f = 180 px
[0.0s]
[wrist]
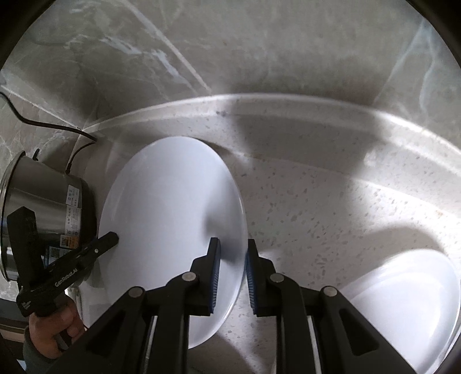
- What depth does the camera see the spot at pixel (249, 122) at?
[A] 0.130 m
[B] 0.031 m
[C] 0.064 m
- [A] 0.130 m
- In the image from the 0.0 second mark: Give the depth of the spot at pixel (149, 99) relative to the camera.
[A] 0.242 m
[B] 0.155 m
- [B] 0.155 m
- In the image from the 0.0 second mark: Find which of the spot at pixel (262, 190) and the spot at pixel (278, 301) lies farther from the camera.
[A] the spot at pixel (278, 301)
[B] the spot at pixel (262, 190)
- [B] the spot at pixel (262, 190)
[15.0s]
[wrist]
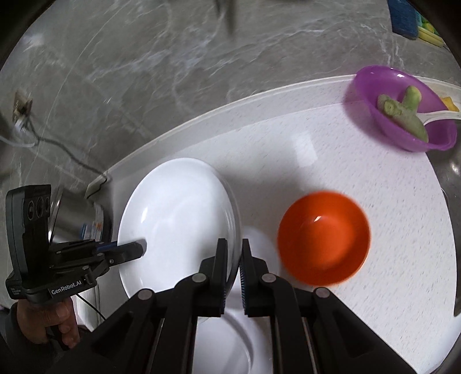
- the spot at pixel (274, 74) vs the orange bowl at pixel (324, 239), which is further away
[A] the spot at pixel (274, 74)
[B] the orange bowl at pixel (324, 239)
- [A] the spot at pixel (274, 74)
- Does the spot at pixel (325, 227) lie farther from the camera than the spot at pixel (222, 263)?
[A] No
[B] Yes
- [B] Yes
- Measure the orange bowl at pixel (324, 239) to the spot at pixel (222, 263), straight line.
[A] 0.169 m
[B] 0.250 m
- [A] 0.169 m
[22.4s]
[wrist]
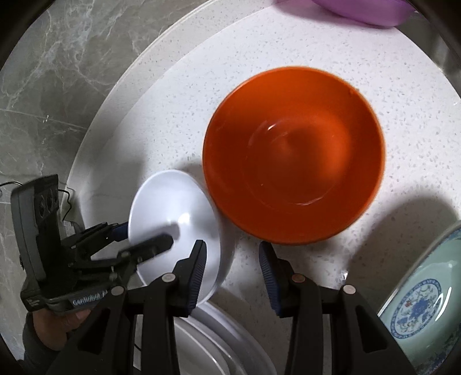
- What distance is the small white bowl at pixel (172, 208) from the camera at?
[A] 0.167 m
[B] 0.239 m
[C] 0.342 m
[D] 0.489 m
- [A] 0.167 m
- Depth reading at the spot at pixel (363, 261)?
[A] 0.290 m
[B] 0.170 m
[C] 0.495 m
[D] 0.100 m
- [D] 0.100 m
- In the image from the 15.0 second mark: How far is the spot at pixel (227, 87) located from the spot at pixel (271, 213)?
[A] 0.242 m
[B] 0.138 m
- [A] 0.242 m
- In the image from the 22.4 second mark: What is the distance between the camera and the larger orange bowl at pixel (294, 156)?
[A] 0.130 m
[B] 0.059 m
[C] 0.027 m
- [A] 0.130 m
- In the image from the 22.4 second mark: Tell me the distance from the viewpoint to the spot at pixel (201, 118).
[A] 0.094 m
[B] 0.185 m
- [B] 0.185 m
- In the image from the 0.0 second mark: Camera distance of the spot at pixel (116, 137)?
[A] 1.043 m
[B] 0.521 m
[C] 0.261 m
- [C] 0.261 m
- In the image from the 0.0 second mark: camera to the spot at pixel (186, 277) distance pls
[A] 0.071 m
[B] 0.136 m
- [A] 0.071 m
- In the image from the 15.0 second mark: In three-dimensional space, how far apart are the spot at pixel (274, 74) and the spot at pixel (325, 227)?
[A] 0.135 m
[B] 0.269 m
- [B] 0.269 m
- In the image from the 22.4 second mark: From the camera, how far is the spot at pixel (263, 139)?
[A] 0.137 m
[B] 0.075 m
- [A] 0.137 m
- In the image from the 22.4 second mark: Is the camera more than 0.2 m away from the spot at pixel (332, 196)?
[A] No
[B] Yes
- [A] No
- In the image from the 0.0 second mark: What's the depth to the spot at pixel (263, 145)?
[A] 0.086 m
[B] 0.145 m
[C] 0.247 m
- [B] 0.145 m
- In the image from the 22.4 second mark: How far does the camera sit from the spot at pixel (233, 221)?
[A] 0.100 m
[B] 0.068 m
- [A] 0.100 m
